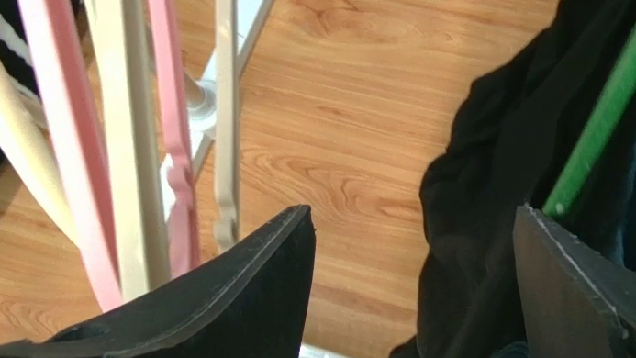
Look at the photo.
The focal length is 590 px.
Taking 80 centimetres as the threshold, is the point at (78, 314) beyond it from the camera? no
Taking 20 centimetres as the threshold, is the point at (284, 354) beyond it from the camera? no
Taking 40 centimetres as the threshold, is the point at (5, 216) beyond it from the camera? yes
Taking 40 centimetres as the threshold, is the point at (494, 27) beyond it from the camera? yes
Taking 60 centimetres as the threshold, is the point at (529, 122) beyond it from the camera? no
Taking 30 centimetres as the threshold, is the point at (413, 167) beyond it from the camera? yes
